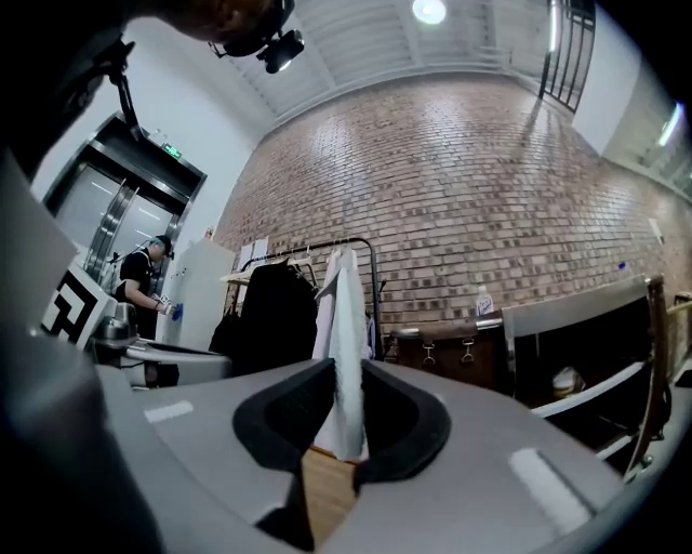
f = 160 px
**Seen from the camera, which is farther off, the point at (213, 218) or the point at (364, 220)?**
The point at (213, 218).

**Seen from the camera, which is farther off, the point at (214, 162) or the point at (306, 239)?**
The point at (214, 162).

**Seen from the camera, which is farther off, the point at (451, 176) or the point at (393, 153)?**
The point at (393, 153).

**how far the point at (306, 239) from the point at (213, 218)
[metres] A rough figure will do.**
2.3 m.

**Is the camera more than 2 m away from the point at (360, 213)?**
No.

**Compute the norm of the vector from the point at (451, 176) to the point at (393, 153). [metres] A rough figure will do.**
0.6 m.

